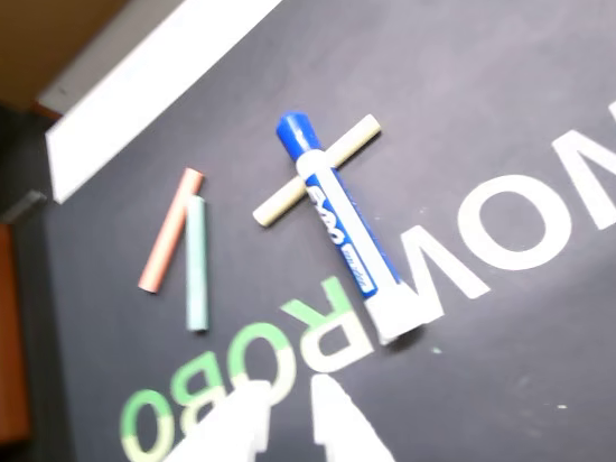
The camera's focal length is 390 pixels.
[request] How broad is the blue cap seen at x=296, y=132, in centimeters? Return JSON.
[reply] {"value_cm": 1.7}
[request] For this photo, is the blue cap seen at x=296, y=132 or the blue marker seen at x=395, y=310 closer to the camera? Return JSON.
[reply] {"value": "blue marker"}
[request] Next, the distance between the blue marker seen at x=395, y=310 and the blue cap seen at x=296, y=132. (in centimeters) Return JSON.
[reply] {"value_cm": 9.5}
